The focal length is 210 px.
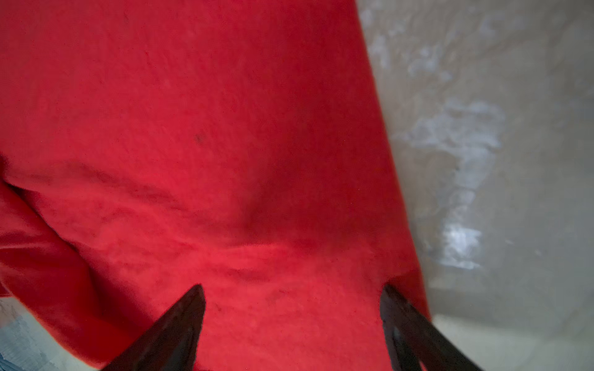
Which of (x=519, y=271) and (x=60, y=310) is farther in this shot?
(x=60, y=310)

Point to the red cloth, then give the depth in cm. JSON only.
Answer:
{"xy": [224, 145], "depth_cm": 9.3}

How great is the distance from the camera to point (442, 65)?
0.06 meters

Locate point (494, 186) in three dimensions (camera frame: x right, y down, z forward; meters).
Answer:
(0.065, 0.001, 0.067)

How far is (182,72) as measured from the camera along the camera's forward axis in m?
0.09

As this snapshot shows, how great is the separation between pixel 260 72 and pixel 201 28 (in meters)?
0.03

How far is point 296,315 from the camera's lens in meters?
0.11

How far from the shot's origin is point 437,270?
0.266 ft

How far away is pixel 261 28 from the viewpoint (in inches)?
2.88

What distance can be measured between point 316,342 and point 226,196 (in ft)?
0.29

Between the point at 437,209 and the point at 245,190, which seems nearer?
the point at 437,209

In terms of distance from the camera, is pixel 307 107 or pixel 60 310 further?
pixel 60 310

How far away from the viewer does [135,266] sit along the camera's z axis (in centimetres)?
14.9

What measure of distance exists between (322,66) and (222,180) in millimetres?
63

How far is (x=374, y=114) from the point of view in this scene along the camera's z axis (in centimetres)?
7.2

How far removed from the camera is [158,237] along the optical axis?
0.416ft

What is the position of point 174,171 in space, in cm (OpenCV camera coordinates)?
(-6.0, -0.6, 10.5)

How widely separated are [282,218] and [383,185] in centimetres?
4.5
